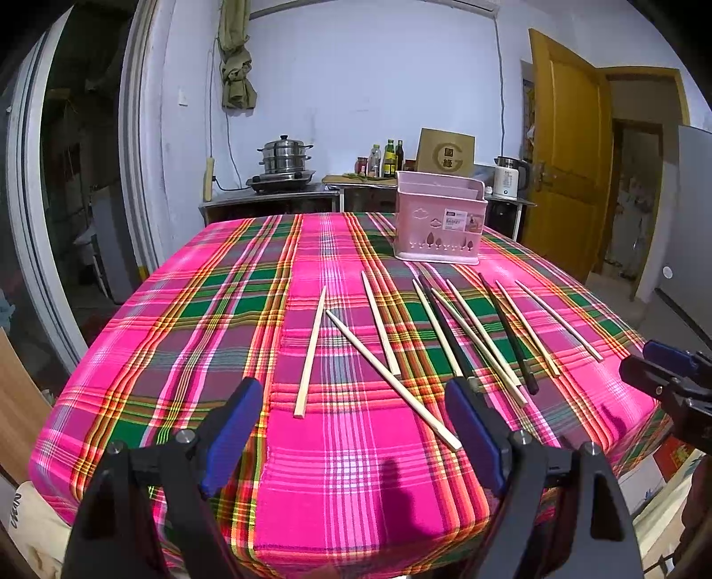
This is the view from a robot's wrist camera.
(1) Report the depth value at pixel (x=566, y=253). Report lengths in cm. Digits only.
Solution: 147.7
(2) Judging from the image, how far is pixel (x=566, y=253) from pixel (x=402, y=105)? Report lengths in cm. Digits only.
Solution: 149.9
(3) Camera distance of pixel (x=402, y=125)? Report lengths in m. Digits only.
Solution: 1.436
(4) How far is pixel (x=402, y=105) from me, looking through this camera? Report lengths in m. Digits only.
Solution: 1.365
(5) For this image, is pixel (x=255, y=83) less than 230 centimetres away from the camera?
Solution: Yep
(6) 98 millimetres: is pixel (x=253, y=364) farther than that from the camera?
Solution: Yep
